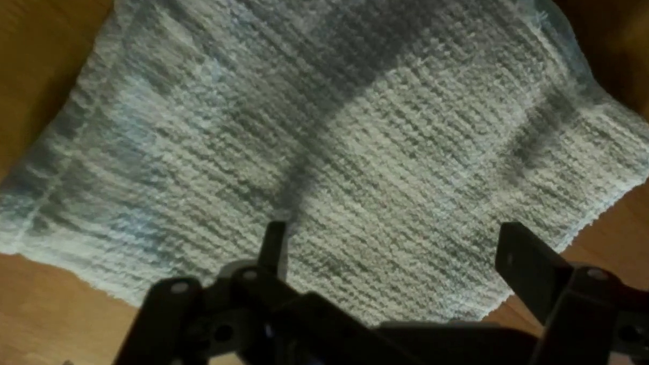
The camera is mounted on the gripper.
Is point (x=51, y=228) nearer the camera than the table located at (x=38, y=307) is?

Yes

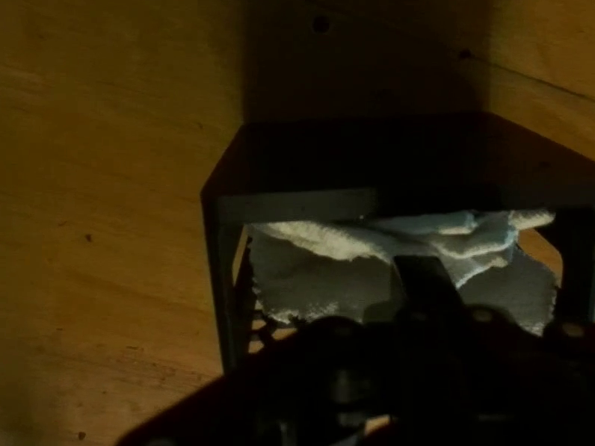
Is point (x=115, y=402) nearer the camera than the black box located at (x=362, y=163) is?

No

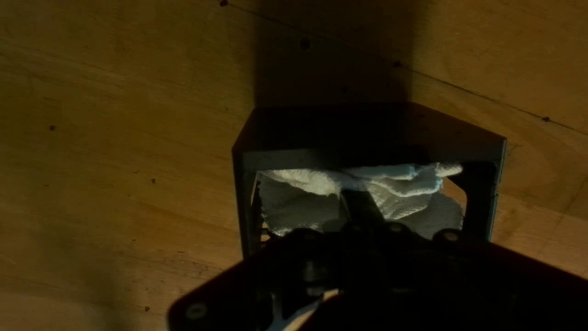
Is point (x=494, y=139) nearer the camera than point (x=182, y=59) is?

Yes

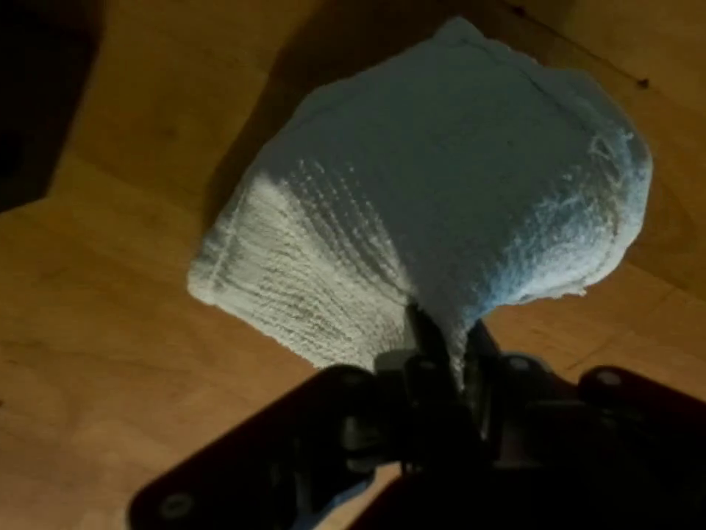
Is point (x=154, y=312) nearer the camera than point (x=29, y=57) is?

No

